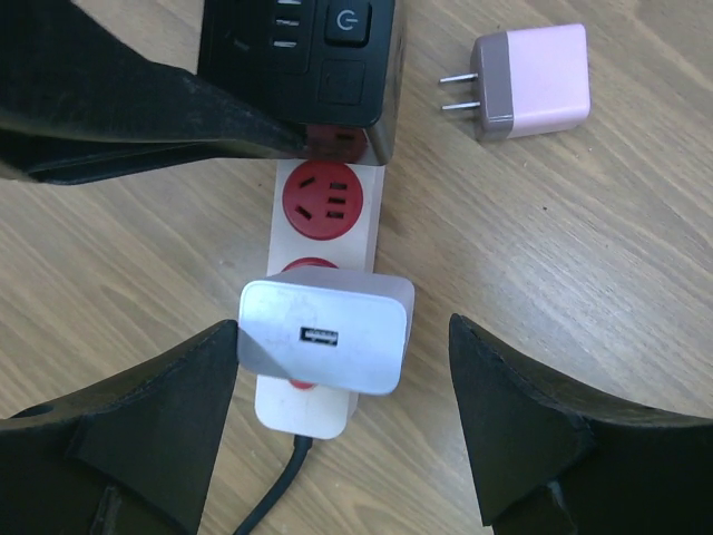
(1) In a left-right flipped copy of this picture, which side would the white charger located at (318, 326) be on relative to the pink adapter, left or right?
1: right 2: left
Solution: 1
(2) After swapping the white power strip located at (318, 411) with the pink adapter, is the pink adapter on the left or right side of the white power strip, as seen by the camera?
1: left 2: right
Solution: 1
(3) Of the statements the white power strip is nearer or the white charger is nearer, regarding closeness to the lens, which one is an error?
1: the white power strip is nearer 2: the white charger is nearer
Solution: 1
(4) Suppose the white power strip and the white charger traded spots. Would the white power strip then be farther from the camera than the white charger?
1: yes 2: no
Solution: 2
